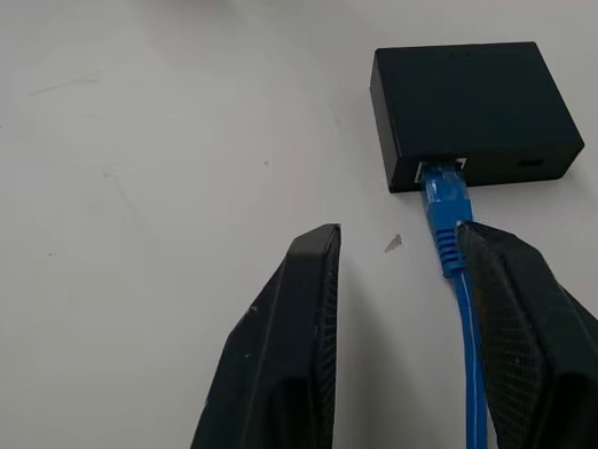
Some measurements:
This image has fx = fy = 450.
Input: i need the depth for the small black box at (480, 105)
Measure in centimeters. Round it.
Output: Estimated at 13 cm.
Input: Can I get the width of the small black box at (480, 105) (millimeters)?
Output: Roughly 55 mm.
